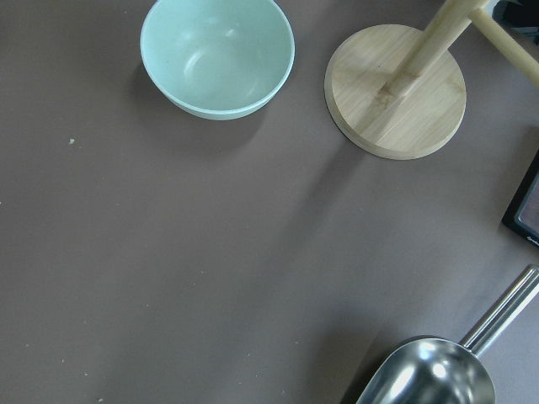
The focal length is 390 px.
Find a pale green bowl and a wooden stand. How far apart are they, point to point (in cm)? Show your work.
Pale green bowl: at (217, 56), depth ≈ 39.0 cm
Wooden stand: at (393, 84), depth ≈ 38.4 cm
Difference across the image ≈ 17.7 cm
Depth difference = 39.0 - 38.4 = 0.6 cm
Straight-line distance = √(difference across the image² + depth difference²) = √(17.7² + 0.6²) = 17.7 cm
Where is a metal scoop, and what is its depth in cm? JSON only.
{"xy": [429, 370], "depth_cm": 33.2}
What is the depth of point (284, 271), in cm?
35.9
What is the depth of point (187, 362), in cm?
33.4
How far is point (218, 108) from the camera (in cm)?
37.8
